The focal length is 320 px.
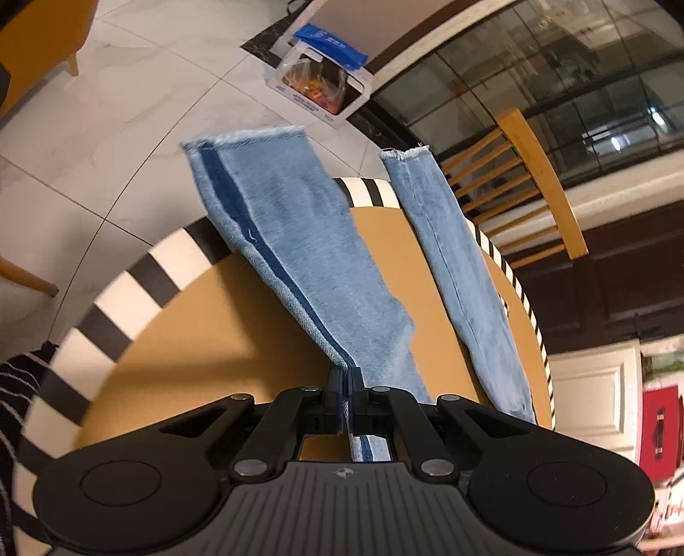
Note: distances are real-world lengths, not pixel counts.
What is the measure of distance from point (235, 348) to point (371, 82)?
154.6cm

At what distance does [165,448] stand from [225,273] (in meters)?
0.153

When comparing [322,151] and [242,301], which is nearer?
[242,301]

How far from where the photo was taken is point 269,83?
1.204 meters

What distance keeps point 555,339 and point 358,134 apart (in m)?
1.688

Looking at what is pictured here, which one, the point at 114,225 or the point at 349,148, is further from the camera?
the point at 349,148

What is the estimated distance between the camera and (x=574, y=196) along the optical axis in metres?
1.770

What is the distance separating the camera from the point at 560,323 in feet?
5.637

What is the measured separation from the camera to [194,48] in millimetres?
972

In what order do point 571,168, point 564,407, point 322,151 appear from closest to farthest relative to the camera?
point 564,407 < point 322,151 < point 571,168

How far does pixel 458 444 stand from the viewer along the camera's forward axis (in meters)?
0.076

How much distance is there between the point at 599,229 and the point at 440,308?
217.7 cm

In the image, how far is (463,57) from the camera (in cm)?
130.1

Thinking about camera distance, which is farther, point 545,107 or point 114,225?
point 545,107

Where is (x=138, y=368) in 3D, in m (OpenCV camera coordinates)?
(-0.123, 0.044, 0.158)

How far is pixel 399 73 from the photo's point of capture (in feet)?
4.399

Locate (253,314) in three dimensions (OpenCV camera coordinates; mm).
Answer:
(-61, 13, 209)

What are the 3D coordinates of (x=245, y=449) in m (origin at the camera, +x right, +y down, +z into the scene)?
(-0.023, 0.036, 0.067)

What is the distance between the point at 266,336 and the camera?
0.211 metres

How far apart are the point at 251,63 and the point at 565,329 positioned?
2303mm

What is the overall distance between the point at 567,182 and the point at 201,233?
2469 millimetres

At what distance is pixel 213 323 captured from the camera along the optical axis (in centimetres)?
19.1

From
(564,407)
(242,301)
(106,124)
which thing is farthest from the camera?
(564,407)
